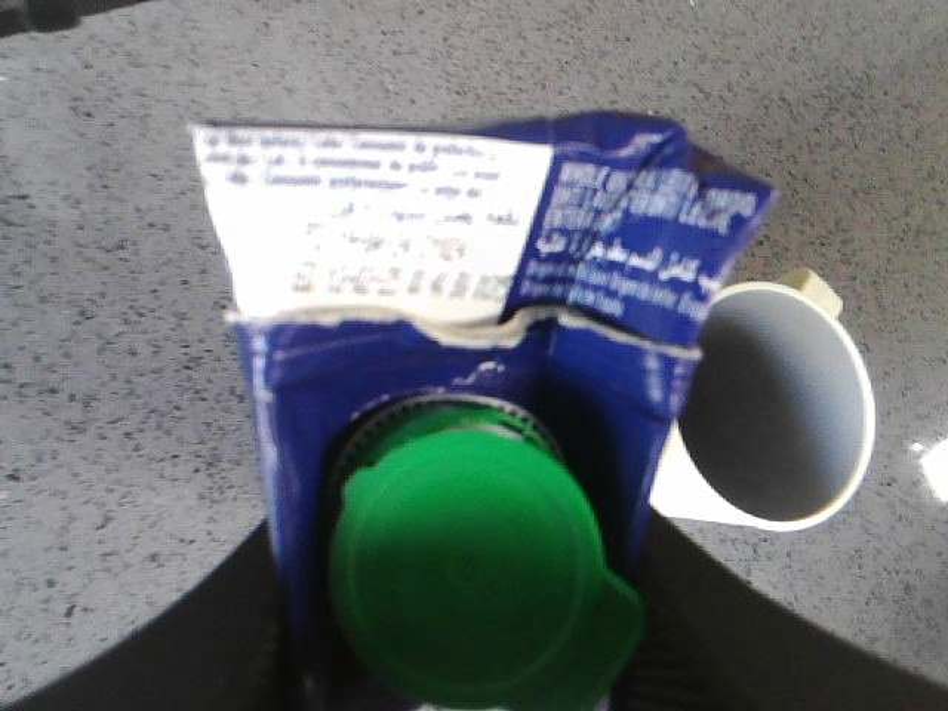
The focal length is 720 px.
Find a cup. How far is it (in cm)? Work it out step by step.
Position in the image: (778, 409)
Endpoints: (743, 525), (824, 281)
Apparent size = √((824 − 743)² + (525 − 281)²) = 257 px
Real size ≈ 9.7 cm
Distance from the camera = focal length × real size / apparent size = 720 × 9.7 / 257 = 27.2 cm
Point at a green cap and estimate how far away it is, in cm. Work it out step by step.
Position in the image: (476, 571)
Endpoints: (328, 556), (605, 556)
Apparent size = 605 − 328 = 277 px
Real size ≈ 2.9 cm
Distance from the camera = focal length × real size / apparent size = 720 × 2.9 / 277 = 7.5 cm
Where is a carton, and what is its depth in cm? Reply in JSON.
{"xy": [445, 239], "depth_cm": 7.5}
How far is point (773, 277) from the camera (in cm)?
38.1
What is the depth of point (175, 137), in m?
0.313
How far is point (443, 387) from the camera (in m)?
0.086
